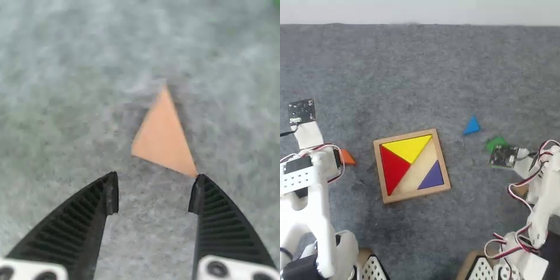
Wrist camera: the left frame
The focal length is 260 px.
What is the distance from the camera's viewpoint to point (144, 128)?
125mm

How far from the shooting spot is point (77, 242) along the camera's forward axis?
8.6 cm

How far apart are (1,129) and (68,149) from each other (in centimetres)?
3.4

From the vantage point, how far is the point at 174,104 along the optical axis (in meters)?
0.121

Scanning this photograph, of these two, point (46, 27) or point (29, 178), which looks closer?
point (46, 27)

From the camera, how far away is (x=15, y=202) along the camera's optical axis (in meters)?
0.148

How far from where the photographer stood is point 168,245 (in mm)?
157

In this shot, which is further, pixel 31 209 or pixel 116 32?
pixel 31 209

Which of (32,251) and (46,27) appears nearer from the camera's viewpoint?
(32,251)

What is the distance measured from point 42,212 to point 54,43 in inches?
3.66

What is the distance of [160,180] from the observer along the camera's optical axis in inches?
5.44

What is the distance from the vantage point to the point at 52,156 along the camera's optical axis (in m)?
0.136

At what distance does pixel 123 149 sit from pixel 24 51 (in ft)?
0.205

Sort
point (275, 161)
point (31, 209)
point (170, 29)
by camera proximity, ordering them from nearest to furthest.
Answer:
point (170, 29)
point (275, 161)
point (31, 209)

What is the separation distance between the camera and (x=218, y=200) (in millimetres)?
107

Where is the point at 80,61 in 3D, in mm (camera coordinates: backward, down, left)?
(-116, -35, 26)

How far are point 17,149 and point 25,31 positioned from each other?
0.189 ft

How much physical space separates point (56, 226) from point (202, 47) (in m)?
0.089

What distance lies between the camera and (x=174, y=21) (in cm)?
10.7

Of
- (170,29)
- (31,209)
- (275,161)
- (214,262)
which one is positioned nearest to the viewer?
(214,262)

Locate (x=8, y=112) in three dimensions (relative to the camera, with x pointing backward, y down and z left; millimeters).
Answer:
(-127, -13, 63)

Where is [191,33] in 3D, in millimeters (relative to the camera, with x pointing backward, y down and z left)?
(-108, -44, -21)
